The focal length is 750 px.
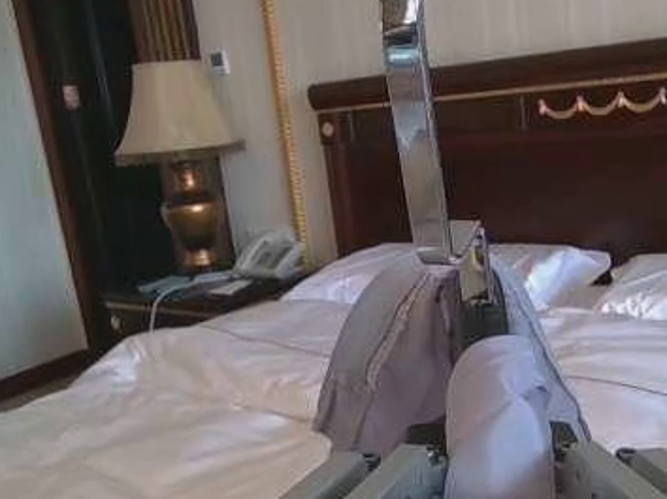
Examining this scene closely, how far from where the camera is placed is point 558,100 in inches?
76.52

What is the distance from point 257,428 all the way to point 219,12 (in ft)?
6.245

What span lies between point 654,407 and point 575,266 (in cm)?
94.7

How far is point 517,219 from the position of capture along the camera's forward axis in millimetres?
2119

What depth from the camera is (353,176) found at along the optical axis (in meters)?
2.485

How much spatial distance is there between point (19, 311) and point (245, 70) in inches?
69.03

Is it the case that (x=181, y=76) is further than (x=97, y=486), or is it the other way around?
(x=181, y=76)

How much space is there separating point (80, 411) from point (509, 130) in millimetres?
1301

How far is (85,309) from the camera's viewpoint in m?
3.891

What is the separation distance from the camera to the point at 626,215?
74.77 inches

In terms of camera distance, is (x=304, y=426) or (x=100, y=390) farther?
(x=100, y=390)

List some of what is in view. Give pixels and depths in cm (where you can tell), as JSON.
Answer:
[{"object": "clothes hanger", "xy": [411, 89]}, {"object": "silver wire hook", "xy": [419, 32]}, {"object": "lamp", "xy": [183, 155], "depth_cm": 260.5}]

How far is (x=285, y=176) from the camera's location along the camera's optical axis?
9.027 ft

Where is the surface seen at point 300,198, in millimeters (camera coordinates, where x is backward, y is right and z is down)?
(-2719, -110, -182)

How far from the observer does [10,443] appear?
1.425m

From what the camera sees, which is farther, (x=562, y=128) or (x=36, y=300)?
(x=36, y=300)

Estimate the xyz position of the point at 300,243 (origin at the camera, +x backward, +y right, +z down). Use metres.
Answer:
(-2.777, -0.112, -0.020)

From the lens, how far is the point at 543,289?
1.762 metres
